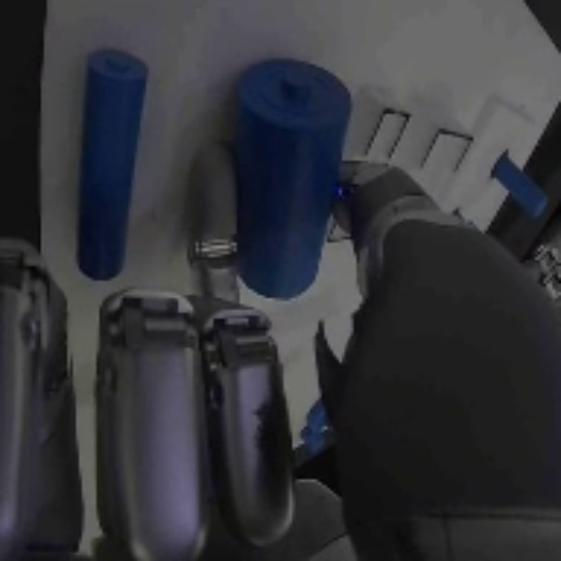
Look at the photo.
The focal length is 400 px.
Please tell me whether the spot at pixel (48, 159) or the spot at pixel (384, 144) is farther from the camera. spot at pixel (384, 144)
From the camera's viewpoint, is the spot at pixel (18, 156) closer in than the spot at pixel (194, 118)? yes
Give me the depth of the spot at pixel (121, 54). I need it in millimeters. 79
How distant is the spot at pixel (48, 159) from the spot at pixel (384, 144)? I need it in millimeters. 129
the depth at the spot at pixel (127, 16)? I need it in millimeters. 77
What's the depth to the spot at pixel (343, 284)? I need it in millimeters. 238
